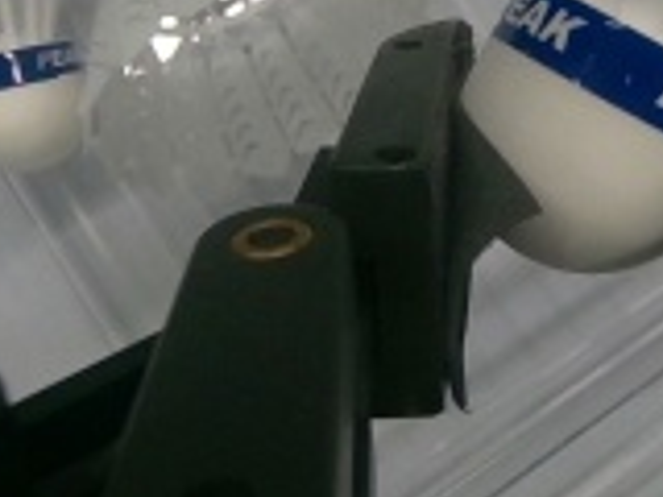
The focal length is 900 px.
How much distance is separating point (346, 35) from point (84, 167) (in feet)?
0.234

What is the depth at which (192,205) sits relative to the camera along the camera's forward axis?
0.670 feet

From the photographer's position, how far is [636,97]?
0.086 metres

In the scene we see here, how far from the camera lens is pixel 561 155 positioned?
9.1cm

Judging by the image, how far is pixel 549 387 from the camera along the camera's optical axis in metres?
0.193

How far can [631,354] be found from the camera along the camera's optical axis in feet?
0.626

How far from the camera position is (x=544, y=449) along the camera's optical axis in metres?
0.193

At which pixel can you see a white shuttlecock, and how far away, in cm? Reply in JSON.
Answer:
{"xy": [611, 155], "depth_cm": 8.9}

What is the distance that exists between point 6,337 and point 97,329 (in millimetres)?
18

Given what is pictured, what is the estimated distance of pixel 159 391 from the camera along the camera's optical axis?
2.63 inches

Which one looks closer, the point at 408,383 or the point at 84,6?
the point at 408,383

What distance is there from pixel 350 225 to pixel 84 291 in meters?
0.134

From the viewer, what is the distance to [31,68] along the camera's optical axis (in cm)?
18.0

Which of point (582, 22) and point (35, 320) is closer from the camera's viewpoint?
point (582, 22)

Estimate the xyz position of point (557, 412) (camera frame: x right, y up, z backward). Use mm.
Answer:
(49, -36, -193)

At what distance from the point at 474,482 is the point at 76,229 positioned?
0.100 meters

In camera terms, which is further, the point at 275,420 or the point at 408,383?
the point at 408,383

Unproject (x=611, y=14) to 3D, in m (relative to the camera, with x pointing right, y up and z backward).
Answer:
(0.028, 0.024, -0.087)
